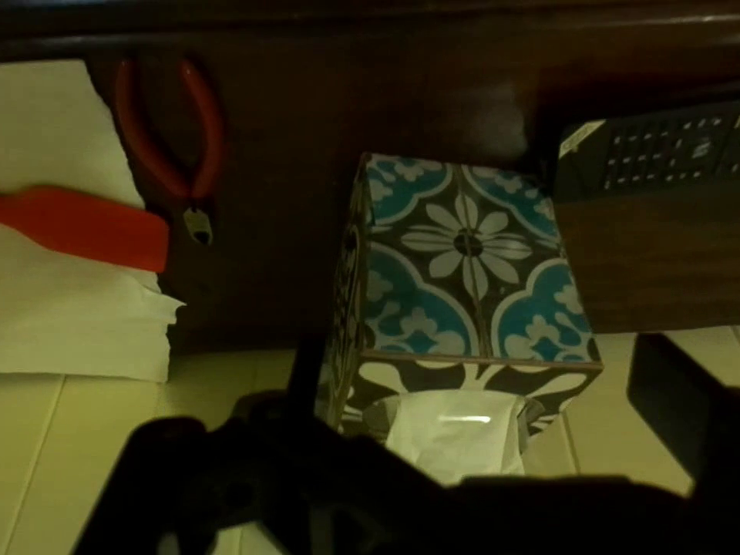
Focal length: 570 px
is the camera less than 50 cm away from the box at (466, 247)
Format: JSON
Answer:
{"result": true}
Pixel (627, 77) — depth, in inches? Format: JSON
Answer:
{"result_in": 10.9}
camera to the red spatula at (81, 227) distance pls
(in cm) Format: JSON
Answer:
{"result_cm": 33.9}
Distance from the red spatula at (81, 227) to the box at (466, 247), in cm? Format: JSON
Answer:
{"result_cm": 22.9}
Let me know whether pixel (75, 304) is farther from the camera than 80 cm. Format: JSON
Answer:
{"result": false}
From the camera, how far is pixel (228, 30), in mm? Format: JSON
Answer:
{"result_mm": 253}
